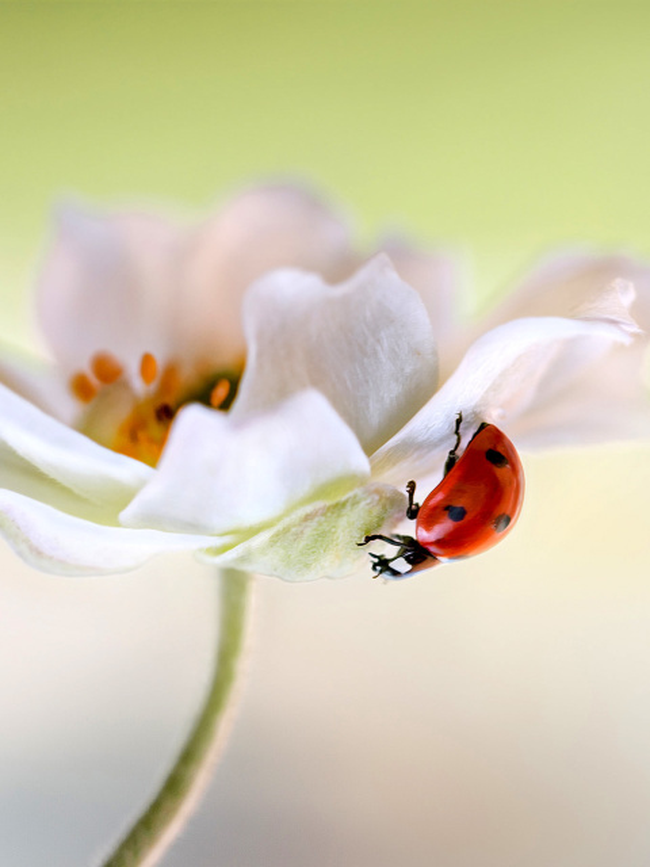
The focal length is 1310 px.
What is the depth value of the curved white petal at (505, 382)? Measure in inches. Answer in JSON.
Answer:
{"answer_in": 2.2}
